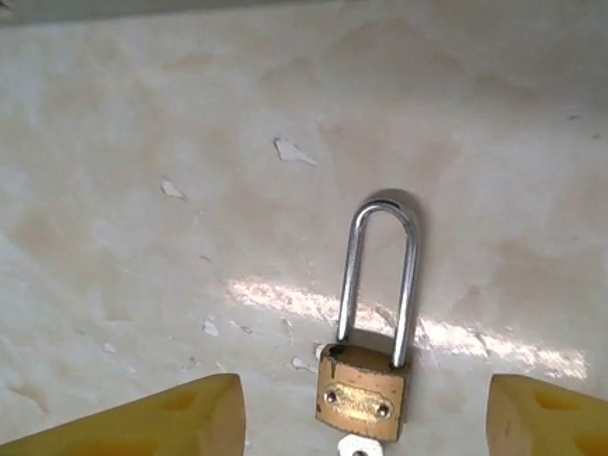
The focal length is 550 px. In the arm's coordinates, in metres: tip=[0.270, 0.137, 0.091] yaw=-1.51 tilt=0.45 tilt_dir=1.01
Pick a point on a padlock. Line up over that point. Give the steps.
Padlock: pixel (364, 383)
Spot straight below the gripper: (464, 259)
Offset right in the picture: about -0.029 m
Offset up in the picture: about -0.041 m
Picture right, in the arm's axes = (cos(yaw), sin(yaw)) = (cos(-1.51), sin(-1.51)) = (0.061, -0.998)
Picture up, in the arm's axes = (-sin(yaw), cos(yaw)) = (0.998, 0.061)
Move = offset right * picture right + offset up * picture up = -0.029 * (0.061, -0.998) + (-0.041) * (0.998, 0.061) = (-0.043, 0.026) m
New position = tip + move = (0.270, 0.137) + (-0.043, 0.026) = (0.227, 0.163) m
Length of the move = sqrt((-0.043)^2 + 0.026^2) = 0.050 m
Lined up to begin with (within 0.02 m)? 0.050 >= 0.02, so no
